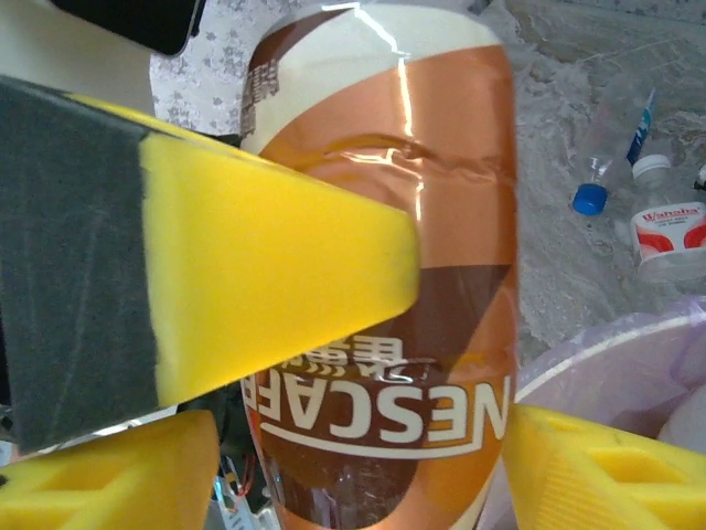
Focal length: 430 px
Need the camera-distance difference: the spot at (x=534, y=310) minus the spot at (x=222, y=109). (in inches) Approximately -7.0 inches.
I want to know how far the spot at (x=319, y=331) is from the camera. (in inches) The camera is 2.4 inches from the spot at (x=319, y=331).
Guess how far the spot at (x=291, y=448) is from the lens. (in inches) About 3.2 inches from the camera.
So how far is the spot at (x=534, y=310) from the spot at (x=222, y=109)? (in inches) 20.3 inches or so.
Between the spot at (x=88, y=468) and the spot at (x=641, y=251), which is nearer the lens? I'd say the spot at (x=88, y=468).
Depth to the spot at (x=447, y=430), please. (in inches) Somewhere near 3.0 inches.
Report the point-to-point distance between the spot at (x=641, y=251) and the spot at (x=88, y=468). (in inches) It comes to 17.4 inches.
